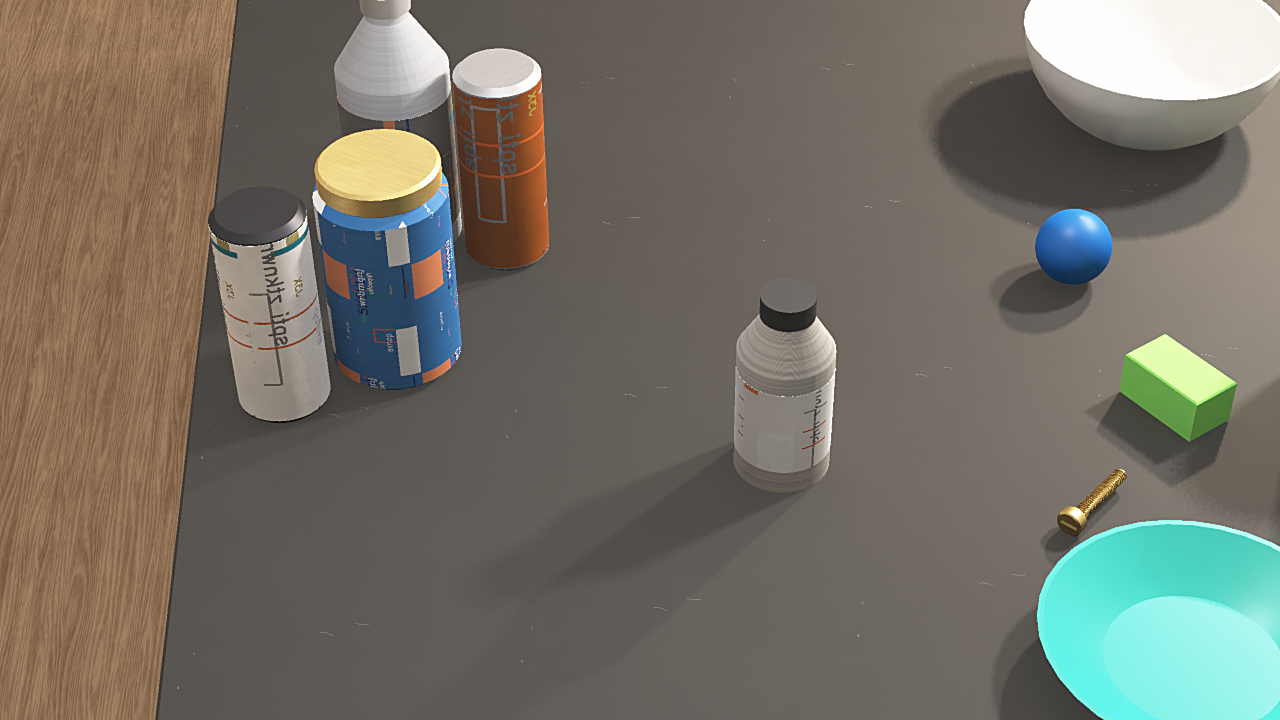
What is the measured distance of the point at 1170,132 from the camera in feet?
4.396

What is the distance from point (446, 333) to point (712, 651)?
0.267m

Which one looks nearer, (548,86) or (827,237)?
(827,237)

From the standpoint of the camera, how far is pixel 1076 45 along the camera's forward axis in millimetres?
1452

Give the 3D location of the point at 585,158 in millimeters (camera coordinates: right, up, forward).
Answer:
(-37, 136, 1395)

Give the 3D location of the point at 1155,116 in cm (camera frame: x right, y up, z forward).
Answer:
(33.1, 15.6, 132.7)

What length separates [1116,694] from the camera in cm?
101.5

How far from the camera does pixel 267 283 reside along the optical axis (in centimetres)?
111.9

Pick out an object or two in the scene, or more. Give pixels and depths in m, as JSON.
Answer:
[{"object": "can", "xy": [502, 158], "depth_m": 1.240}]

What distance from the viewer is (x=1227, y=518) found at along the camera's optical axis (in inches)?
44.06

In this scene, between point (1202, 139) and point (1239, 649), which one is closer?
point (1239, 649)

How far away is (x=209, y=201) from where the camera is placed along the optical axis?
260.5 centimetres

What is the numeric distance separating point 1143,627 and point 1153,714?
5.8 cm

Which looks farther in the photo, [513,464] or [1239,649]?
[513,464]

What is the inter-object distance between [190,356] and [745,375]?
4.558 ft

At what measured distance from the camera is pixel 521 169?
1.249 m

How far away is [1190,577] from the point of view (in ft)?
3.520

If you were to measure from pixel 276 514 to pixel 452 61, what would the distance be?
1.563 ft
